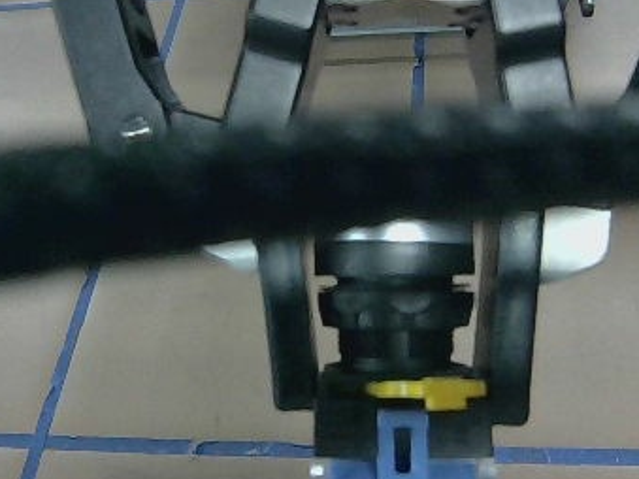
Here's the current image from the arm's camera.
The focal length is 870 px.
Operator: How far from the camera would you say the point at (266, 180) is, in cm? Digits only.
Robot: 12.0
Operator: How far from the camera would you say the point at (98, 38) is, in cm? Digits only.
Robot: 14.9
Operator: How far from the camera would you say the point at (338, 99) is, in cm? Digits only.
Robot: 73.4
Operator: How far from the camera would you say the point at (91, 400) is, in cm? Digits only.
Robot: 59.5
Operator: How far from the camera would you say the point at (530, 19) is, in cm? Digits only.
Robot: 14.3
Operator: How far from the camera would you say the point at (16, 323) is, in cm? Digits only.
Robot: 64.5
